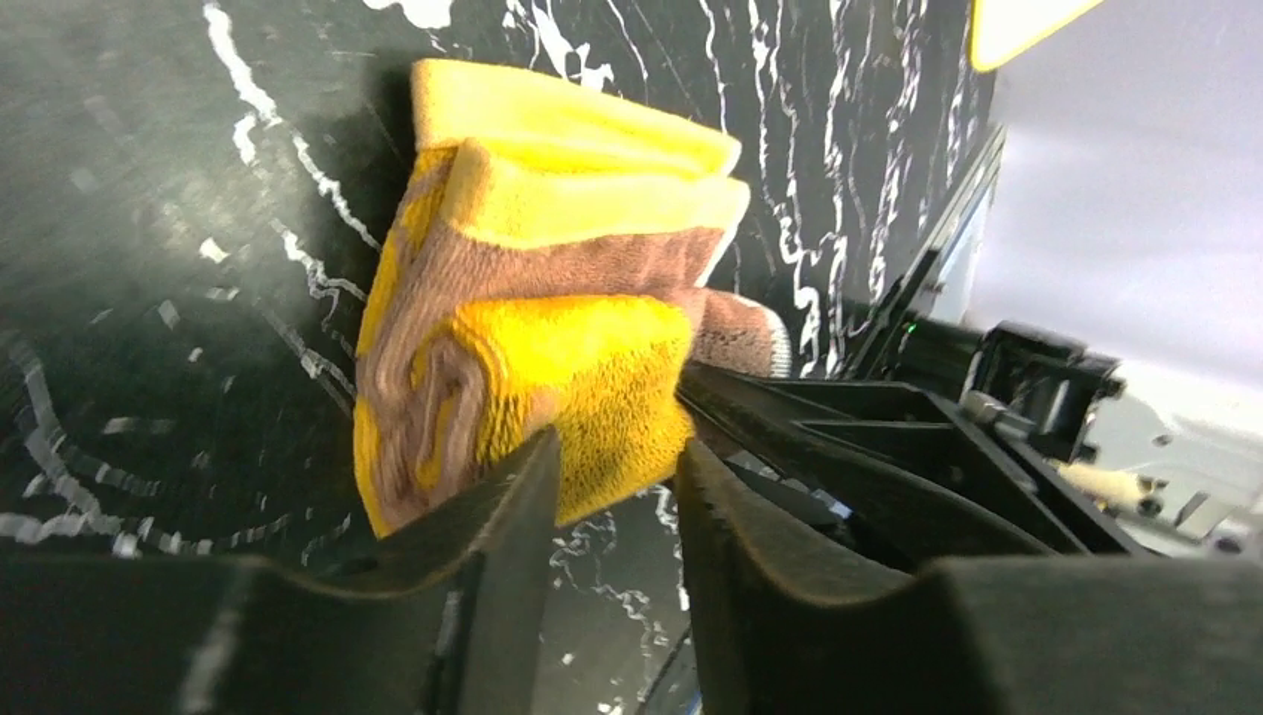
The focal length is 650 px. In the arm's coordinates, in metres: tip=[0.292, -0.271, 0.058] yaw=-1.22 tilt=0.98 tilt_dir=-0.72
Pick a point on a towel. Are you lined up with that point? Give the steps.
Towel: pixel (545, 309)
Going straight down, the gripper lands at: (588, 434)
Gap right in the picture ≈ -0.003 m
Gap up in the picture ≈ 0.030 m
Picture right, in the arm's axes = (cos(yaw), sin(yaw)) = (cos(-1.22), sin(-1.22)) = (0.344, -0.939)
Picture up, in the arm's axes = (-sin(yaw), cos(yaw)) = (0.939, 0.344)
Move = gap right × picture right + gap up × picture up = -0.003 × (0.344, -0.939) + 0.030 × (0.939, 0.344) = (0.027, 0.013) m
Target = tip + move = (0.292, -0.271) + (0.027, 0.013) = (0.319, -0.258) m
Length of the move = √(0.027² + 0.013²) = 0.030 m
Lined up (within 0.02 m)? 0.030 ≥ 0.02, so no
